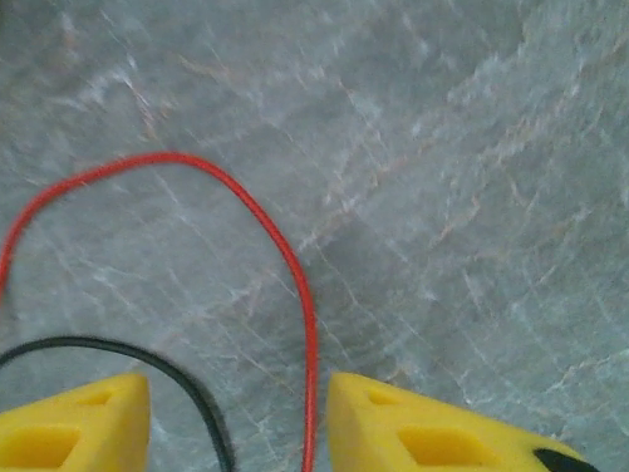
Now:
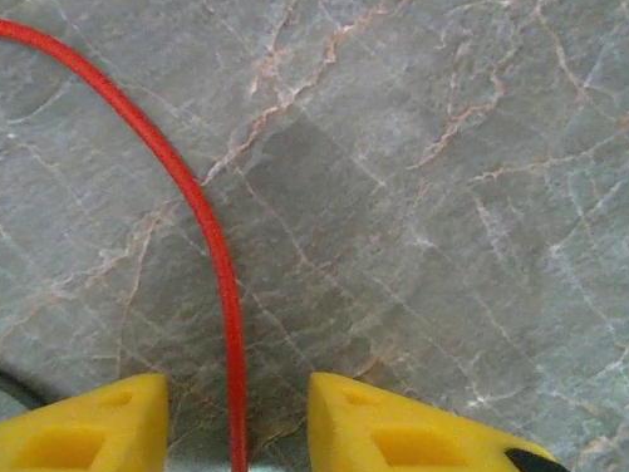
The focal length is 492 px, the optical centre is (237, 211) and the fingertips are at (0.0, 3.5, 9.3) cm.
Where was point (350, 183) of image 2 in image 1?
[385, 258]
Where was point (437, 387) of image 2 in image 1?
[440, 391]
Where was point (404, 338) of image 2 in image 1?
[418, 357]
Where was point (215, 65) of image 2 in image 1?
[306, 185]
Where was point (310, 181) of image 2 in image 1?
[361, 255]
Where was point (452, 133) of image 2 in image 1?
[448, 231]
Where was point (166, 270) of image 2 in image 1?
[270, 304]
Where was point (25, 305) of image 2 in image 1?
[182, 320]
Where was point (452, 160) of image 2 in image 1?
[448, 247]
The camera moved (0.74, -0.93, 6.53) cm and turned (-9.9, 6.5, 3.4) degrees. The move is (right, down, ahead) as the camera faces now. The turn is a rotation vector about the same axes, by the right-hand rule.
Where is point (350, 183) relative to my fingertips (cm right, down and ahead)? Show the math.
In image 1: (385, 258)
Lens distortion: small
With the camera's turn undone = (385, 258) rotated by (9.9, -6.5, -3.4) degrees = (326, 166)
Parallax in x = 326 − 350 = -24 px
Pixels from centre = 326 − 237 = 89 px
Depth = (focal length × move right − pixels from centre × move ahead) / parallax = (492 × 0.74 − 89 × 6.53) / (-24) = (364.08 − 581.17) / (-24) = -217.09 / (-24) = 9.0 cm
Right of the camera = (x − centre x) × depth / focal length = (350 − 237) × 9.0 / 492 = 2.1 cm
Down from the camera = (y − centre y) × depth / focal length = (183 − 211) × 9.0 / 492 = -0.5 cm
Offset = (right, down, depth) − fingertips = (2.1, -0.5, 9.0) − (0.0, 3.5, 9.3) = (2.1, -4.0, -0.3) cm
Would closing now pinch that exact spot? no
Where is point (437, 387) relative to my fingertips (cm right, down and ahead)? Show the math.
In image 1: (440, 391)
Lens distortion: small
With the camera's turn undone = (440, 391) rotated by (9.9, -6.5, -3.4) degrees = (377, 285)
Parallax in y = 285 − 387 = -102 px
Pixels from centre = 285 − 211 = 74 px
Depth = (focal length × move down − pixels from centre × move ahead) / parallax = (492 × (-0.93) − 74 × 6.53) / (-102) = (-457.56 − 483.22) / (-102) = -940.78 / (-102) = 9.2 cm
Right of the camera = (x − centre x) × depth / focal length = (437 − 237) × 9.2 / 492 = 3.7 cm
Down from the camera = (y − centre y) × depth / focal length = (387 − 211) × 9.2 / 492 = 3.3 cm
Offset = (right, down, depth) − fingertips = (3.7, 3.3, 9.2) − (0.0, 3.5, 9.3) = (3.7, -0.2, -0.1) cm
Would closing now pinch that exact spot? maybe
